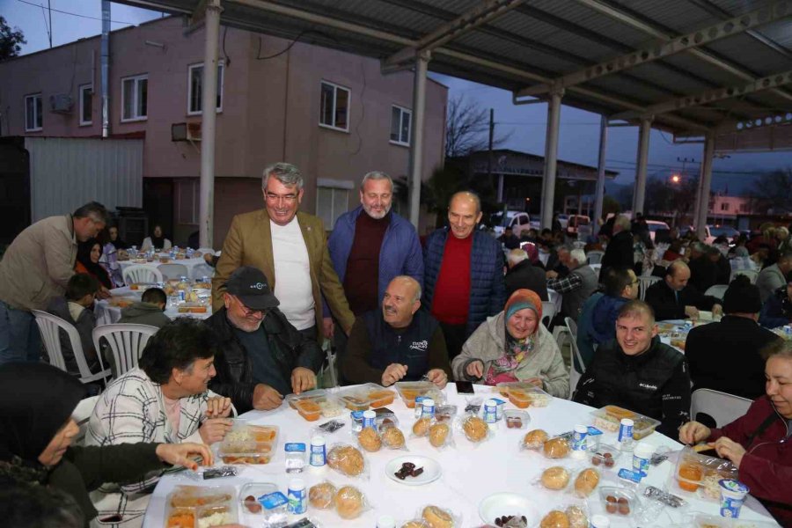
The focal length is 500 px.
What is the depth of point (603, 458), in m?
2.029
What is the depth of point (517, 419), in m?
2.344
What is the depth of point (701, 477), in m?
1.911
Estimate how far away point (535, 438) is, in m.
2.107
